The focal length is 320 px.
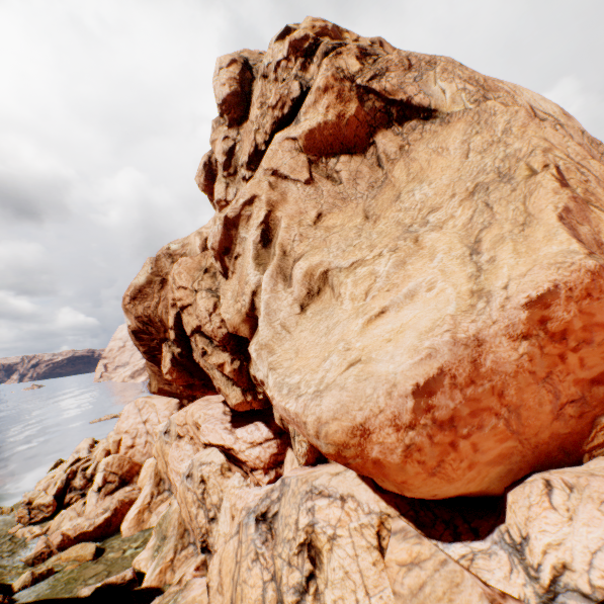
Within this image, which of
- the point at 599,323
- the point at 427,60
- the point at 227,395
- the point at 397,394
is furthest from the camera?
the point at 427,60

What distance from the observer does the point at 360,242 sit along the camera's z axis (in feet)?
34.8

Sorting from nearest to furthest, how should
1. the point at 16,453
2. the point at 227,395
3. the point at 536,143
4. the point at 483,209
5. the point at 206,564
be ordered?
the point at 483,209
the point at 536,143
the point at 227,395
the point at 206,564
the point at 16,453

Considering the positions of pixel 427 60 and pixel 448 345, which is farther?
pixel 427 60

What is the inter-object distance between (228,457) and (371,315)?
17824 millimetres

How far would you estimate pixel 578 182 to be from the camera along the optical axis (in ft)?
32.6

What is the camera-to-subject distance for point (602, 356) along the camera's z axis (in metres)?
7.74

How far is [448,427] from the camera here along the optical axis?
6.90 meters

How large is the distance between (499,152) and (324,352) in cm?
956

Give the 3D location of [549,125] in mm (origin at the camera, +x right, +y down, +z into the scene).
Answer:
(9462, -6709, 12600)

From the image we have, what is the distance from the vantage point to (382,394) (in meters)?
6.64

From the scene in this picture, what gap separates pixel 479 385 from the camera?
718cm

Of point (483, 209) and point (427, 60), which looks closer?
point (483, 209)

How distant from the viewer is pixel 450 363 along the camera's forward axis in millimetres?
7002

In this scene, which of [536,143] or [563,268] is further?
[536,143]

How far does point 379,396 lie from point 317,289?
4.23 m

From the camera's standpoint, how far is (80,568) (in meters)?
24.4

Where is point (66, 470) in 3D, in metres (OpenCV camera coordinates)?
(-27.25, 19.56, 36.75)

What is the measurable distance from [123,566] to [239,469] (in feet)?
43.6

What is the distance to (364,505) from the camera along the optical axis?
8941mm

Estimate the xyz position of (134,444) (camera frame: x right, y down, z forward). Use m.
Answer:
(-20.47, 17.42, 38.90)

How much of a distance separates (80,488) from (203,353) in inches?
1361

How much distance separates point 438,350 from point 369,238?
486cm
